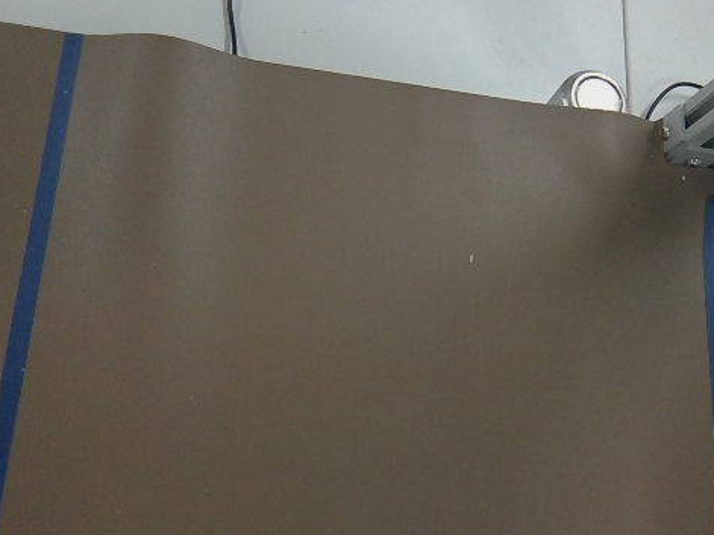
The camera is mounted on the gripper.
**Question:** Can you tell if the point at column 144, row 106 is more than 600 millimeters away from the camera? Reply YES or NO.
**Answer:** NO.

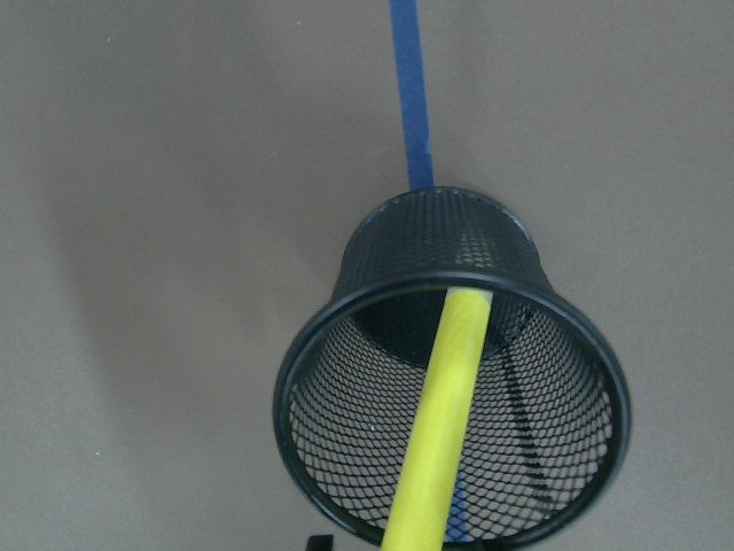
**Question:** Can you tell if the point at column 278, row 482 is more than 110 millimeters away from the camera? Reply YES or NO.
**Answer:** YES.

